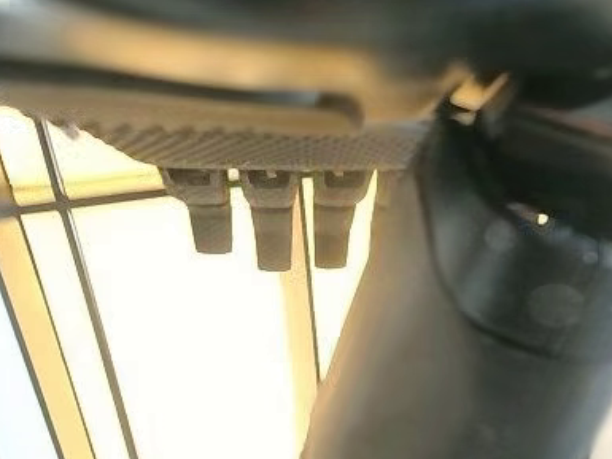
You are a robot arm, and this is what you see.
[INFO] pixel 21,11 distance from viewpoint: 48 mm.
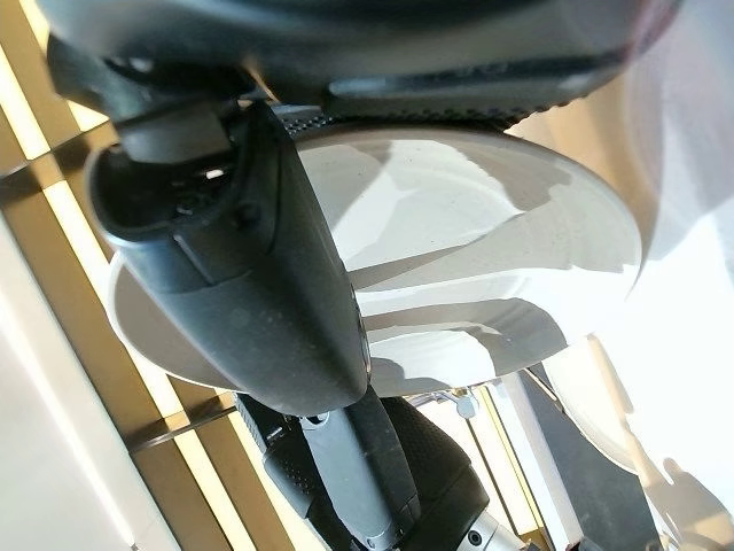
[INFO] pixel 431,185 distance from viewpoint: 93 mm.
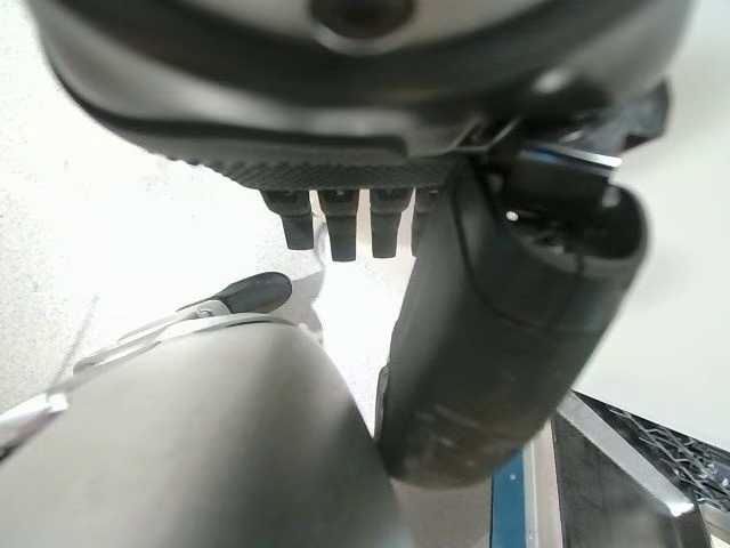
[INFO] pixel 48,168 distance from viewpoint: 545 mm.
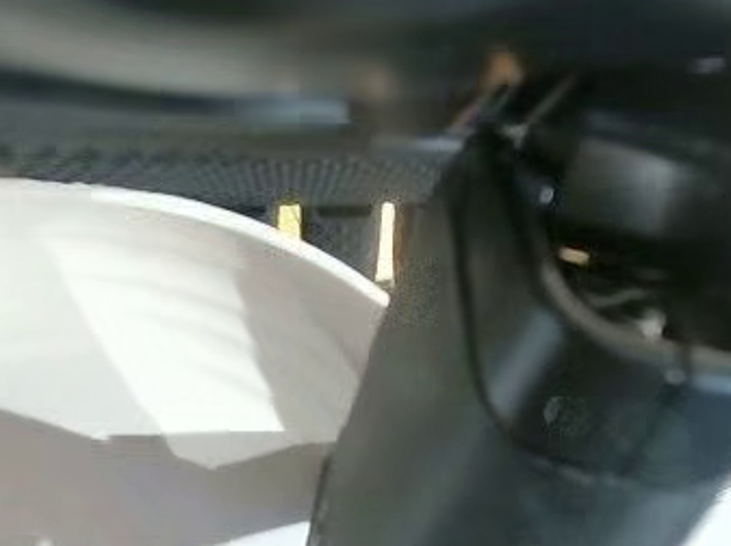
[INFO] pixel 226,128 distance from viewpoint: 88 mm.
